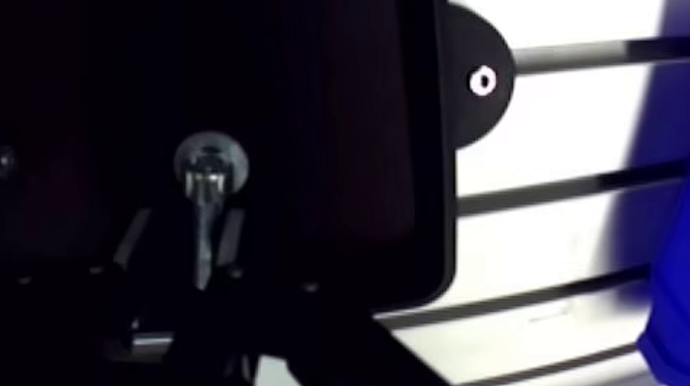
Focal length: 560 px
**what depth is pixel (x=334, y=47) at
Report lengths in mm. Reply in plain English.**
The estimated depth of pixel (x=334, y=47) from the camera is 154 mm.

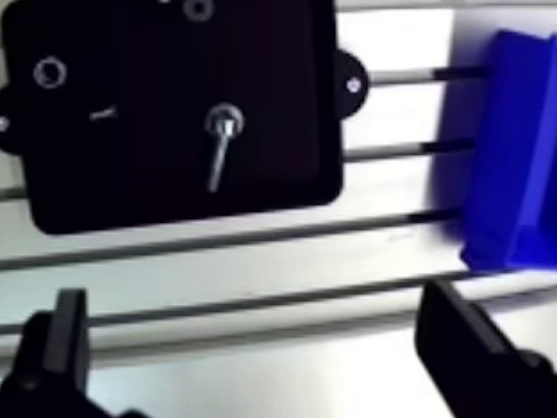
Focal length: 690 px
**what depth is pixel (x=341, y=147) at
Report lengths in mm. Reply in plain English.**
The estimated depth of pixel (x=341, y=147) from the camera is 433 mm.

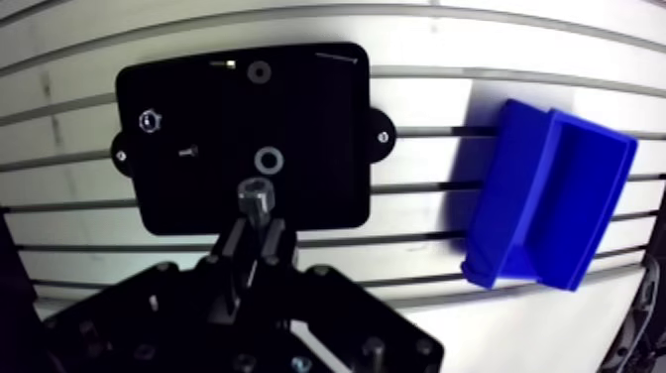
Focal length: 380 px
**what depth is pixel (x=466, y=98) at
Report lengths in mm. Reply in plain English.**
The estimated depth of pixel (x=466, y=98) from the camera is 292 mm.

